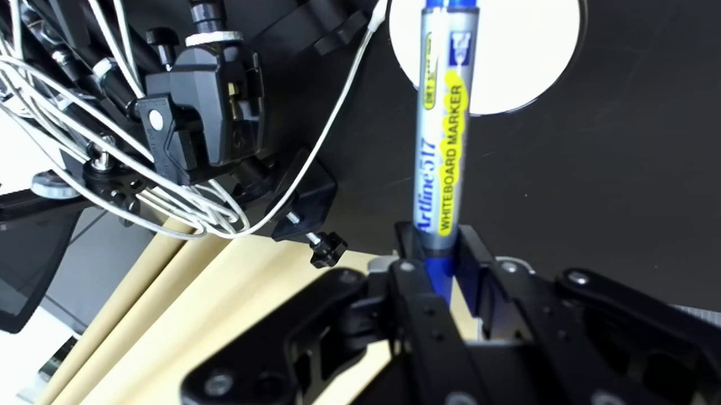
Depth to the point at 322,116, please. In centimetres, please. 40.5cm
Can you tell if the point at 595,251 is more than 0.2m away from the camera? yes
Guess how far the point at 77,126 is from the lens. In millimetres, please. 274mm
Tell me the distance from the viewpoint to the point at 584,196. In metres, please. 0.349m
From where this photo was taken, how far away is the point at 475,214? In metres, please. 0.416m
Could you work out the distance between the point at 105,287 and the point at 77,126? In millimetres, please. 2646mm
